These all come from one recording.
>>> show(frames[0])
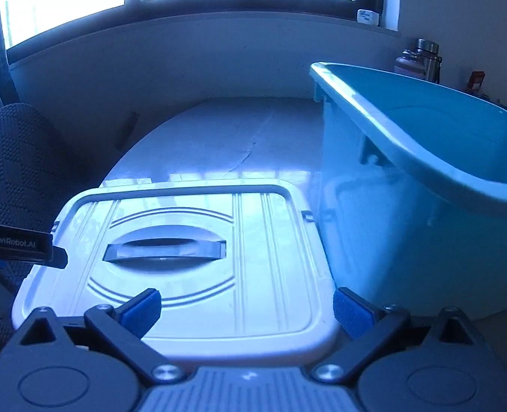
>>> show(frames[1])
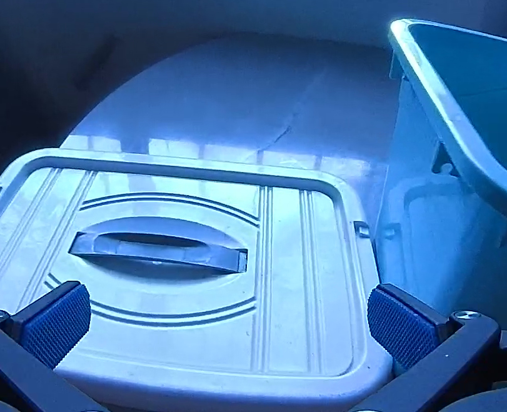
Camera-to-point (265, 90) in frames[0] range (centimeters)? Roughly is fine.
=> approx. 70 cm
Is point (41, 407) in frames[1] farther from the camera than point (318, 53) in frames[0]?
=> no
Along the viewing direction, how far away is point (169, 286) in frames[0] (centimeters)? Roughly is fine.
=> approx. 25 cm
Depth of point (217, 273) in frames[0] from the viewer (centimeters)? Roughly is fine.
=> approx. 27 cm
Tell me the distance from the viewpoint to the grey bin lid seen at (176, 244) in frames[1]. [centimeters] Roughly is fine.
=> approx. 35 cm
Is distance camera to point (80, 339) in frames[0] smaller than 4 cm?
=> no
